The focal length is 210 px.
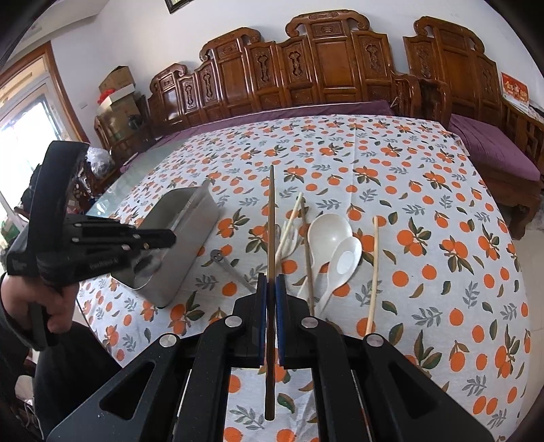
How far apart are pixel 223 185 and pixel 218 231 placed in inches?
5.54

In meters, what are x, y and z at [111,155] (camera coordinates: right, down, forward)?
(-1.461, -0.679, 1.409)

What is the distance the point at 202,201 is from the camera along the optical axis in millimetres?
320

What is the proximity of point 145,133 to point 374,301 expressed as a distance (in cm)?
226.1

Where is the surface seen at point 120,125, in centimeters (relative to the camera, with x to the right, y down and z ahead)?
(-146.8, -101.4, 146.2)

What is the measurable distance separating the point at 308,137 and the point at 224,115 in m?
1.186

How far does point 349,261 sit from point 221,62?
5.341 ft

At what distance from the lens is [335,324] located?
0.635 ft

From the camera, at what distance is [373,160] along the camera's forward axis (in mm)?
372

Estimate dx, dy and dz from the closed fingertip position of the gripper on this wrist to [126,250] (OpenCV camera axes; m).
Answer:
(-0.116, -0.020, 0.009)

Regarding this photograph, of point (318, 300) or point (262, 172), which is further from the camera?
point (262, 172)

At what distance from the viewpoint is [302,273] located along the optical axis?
0.812 feet

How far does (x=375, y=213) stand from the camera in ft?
0.917

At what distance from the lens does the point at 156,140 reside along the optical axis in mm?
1671

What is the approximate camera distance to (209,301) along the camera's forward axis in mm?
252

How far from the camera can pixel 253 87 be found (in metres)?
1.202

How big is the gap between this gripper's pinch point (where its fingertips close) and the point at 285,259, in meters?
0.141

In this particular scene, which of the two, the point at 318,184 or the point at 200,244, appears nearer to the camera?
the point at 200,244

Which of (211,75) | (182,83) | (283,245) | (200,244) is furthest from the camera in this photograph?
(182,83)

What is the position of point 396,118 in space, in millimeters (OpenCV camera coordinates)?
(397, -351, 503)

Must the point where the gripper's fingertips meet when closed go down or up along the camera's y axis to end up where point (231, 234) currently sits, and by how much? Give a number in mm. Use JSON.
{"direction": "up", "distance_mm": 29}

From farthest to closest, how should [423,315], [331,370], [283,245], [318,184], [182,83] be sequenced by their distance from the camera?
[182,83] > [318,184] > [283,245] > [423,315] > [331,370]

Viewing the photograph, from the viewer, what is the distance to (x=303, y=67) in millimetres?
1002

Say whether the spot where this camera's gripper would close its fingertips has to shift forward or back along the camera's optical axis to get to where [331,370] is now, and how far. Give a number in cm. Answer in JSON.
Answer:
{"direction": "back", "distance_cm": 7.6}

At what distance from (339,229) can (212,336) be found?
0.217 metres

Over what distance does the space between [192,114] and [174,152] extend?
40.60 inches

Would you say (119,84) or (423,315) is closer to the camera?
(423,315)
